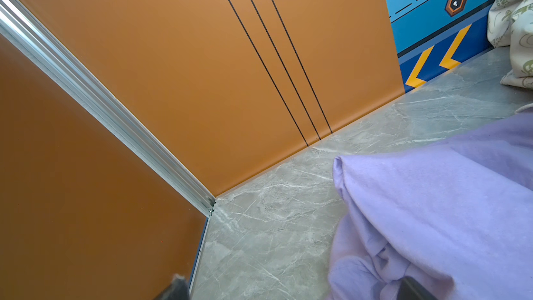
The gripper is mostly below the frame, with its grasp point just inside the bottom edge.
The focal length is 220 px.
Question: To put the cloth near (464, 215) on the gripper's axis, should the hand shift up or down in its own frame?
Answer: Down

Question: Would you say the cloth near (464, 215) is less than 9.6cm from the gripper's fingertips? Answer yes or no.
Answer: No

